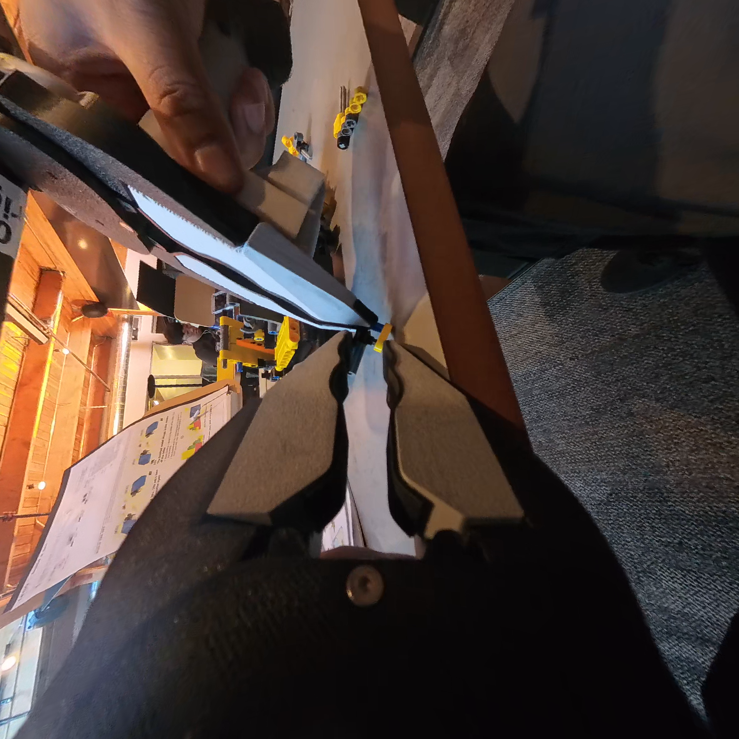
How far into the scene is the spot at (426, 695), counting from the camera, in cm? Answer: 4.0 centimetres or so.
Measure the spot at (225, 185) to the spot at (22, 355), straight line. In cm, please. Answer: About 664.9 centimetres, straight-line.
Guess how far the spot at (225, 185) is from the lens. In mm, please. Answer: I'd say 116 millimetres.
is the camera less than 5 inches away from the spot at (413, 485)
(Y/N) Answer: Y
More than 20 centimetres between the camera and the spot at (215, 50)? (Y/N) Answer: N
